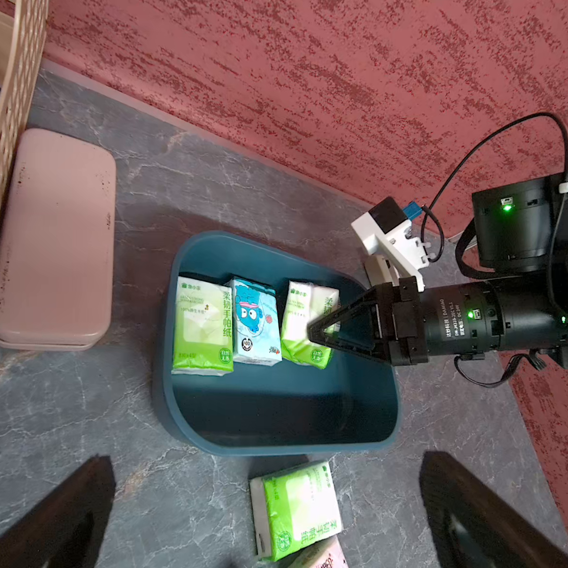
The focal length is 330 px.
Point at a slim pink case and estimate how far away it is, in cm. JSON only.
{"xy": [48, 301], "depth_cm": 21.6}
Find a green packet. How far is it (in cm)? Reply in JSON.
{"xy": [295, 506], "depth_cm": 26.1}
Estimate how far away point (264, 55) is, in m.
0.375
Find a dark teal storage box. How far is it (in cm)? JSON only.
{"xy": [283, 410], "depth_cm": 31.8}
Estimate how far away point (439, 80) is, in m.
0.430
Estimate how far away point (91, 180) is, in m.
0.266
